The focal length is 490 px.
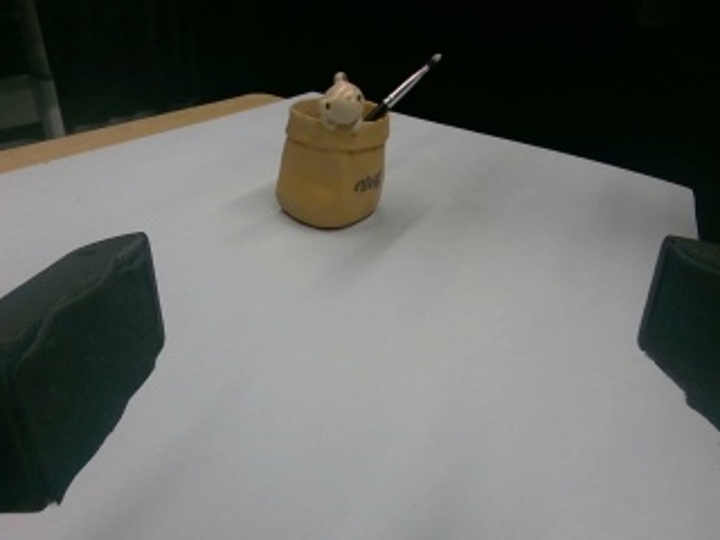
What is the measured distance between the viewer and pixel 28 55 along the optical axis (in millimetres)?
1705

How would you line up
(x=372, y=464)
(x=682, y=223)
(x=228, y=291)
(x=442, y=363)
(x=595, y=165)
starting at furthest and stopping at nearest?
1. (x=595, y=165)
2. (x=682, y=223)
3. (x=228, y=291)
4. (x=442, y=363)
5. (x=372, y=464)

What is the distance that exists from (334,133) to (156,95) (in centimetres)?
227.6

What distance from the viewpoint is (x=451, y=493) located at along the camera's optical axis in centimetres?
19.0

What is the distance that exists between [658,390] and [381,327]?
149 millimetres

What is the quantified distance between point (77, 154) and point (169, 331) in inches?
12.41

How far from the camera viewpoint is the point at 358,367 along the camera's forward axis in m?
0.245

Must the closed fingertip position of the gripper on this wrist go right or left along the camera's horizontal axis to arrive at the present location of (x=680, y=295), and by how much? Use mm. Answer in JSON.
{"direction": "right", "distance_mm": 41}

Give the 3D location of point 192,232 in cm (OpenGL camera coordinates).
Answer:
(-11.5, 2.6, -33.8)

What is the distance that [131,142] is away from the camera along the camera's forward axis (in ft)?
1.529

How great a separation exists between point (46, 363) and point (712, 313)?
0.094 meters

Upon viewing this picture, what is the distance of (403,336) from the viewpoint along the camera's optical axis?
269mm

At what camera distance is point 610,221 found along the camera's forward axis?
43.0 cm

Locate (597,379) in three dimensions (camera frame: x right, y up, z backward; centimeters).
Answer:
(12.6, -5.8, -25.5)

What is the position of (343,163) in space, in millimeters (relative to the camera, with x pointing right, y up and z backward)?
(-11, 74, -338)

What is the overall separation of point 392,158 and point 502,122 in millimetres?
389

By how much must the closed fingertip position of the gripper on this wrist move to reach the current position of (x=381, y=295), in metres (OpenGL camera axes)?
(0.002, -0.014, -0.188)

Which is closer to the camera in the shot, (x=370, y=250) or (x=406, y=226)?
(x=370, y=250)

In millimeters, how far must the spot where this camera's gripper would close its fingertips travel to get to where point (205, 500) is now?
126

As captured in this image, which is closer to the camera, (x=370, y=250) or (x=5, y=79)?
(x=370, y=250)

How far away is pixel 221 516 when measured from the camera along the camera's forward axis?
6.86 inches

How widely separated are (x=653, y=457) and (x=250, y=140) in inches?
17.32

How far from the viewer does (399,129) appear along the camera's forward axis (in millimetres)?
602

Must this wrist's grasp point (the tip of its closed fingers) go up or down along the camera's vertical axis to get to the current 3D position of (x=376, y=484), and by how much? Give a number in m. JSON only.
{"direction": "down", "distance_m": 0.082}

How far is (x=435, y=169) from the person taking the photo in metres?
0.493

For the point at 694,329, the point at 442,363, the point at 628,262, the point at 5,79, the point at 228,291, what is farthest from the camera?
the point at 5,79

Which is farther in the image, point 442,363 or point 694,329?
point 442,363
